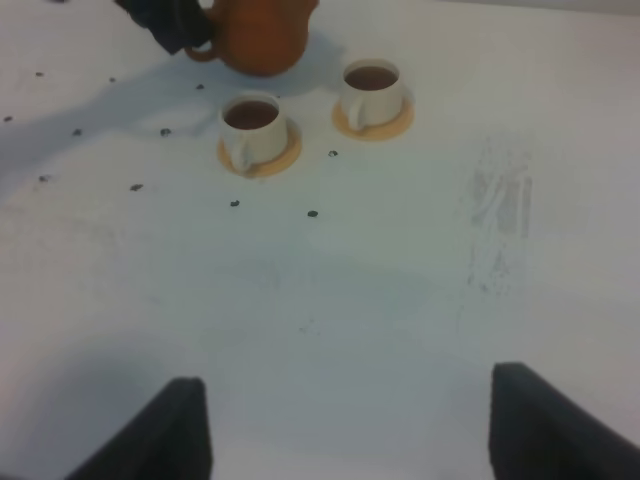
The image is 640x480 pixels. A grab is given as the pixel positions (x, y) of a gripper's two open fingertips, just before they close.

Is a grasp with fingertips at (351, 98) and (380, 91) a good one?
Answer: No

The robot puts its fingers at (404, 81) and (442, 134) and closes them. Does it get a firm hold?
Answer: No

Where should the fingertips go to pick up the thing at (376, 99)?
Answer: [[328, 110], [411, 95]]

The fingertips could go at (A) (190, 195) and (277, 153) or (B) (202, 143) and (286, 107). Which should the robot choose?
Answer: B

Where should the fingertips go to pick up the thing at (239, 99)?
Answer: [[212, 146], [299, 130]]

